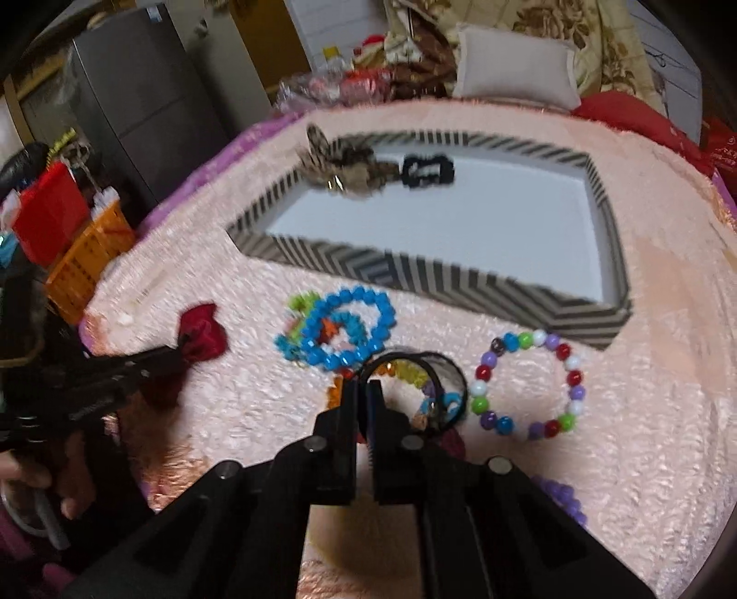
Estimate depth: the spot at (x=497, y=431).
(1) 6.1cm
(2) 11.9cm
2
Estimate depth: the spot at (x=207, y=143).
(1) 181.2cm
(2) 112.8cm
2
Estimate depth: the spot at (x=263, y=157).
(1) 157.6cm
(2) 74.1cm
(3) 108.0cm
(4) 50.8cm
4
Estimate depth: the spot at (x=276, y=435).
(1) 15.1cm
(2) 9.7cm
1
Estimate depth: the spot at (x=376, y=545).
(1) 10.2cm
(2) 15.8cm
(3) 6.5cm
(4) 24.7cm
1
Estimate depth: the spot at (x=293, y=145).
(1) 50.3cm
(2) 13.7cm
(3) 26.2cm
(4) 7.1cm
1
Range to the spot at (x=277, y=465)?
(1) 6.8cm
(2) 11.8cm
1
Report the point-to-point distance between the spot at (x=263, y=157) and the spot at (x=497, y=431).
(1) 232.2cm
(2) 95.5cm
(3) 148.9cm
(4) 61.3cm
4
